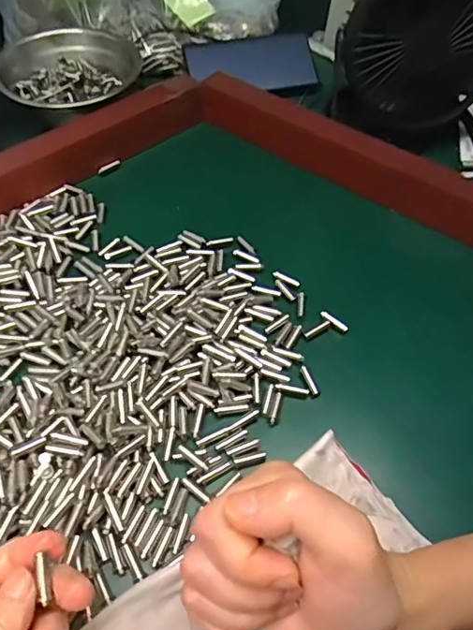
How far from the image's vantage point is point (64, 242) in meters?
0.394

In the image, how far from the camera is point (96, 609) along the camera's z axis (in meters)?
0.251

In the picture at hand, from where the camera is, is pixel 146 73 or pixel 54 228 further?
pixel 146 73

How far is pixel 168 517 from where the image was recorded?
0.275 metres

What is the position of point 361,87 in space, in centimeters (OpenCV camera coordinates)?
(10.3, -18.9, 43.9)

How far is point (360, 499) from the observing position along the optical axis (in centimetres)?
28.4

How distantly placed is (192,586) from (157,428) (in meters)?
0.118

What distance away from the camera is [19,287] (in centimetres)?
36.7

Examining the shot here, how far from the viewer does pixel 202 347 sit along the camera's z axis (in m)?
0.337

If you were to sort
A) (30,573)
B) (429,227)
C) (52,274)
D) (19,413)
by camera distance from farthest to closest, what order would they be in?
(429,227)
(52,274)
(19,413)
(30,573)

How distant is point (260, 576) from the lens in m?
0.183

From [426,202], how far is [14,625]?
1.209 feet

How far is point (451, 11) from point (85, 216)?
1.043 feet

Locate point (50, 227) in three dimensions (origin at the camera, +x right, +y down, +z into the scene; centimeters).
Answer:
(-14.3, -6.7, 39.9)

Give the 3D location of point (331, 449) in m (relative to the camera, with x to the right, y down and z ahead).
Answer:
(0.053, 0.076, 0.295)

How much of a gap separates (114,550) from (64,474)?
0.049 m

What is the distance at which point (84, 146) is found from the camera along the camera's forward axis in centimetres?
42.5

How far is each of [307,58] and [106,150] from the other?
224mm

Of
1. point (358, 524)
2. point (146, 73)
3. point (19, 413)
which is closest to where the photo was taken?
point (358, 524)

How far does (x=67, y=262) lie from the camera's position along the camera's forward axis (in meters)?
0.384

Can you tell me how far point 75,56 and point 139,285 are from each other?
273mm

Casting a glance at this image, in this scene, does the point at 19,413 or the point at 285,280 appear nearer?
the point at 19,413
